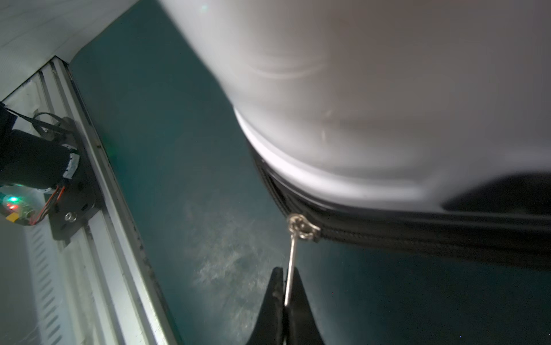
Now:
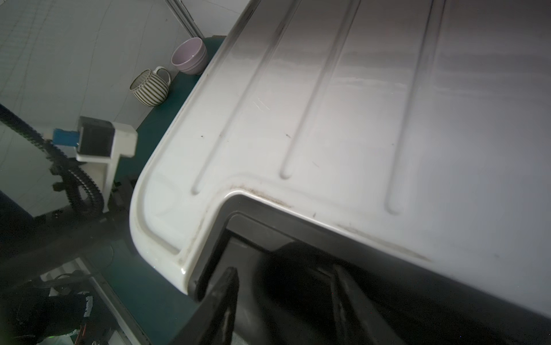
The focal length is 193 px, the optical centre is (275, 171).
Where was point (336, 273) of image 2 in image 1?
moved
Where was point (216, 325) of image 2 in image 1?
on the gripper
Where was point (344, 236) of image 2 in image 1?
out of view
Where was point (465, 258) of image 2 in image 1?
out of view
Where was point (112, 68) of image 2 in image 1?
out of view
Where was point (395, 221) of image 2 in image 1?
out of view
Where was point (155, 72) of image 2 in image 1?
out of view
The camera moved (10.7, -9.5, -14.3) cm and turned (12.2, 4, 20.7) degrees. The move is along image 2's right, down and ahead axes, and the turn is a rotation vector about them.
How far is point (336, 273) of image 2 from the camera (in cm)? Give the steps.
Match in image 1: it moved, so can't triangulate
Depth by eye ≈ 8.3 cm
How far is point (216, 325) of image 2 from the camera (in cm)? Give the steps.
Match in image 1: it moves with the camera, so can't triangulate
Depth by eye ≈ 6.5 cm
